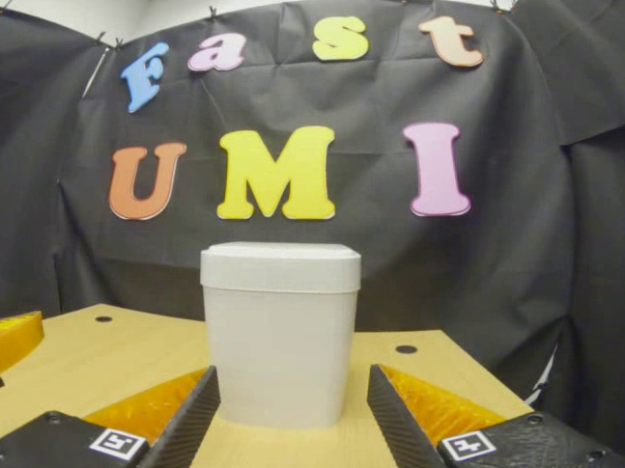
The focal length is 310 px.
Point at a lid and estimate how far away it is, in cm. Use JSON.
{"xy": [289, 267], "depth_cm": 35.0}
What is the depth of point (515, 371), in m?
0.698
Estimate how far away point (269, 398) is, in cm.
37.4
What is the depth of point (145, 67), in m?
0.986
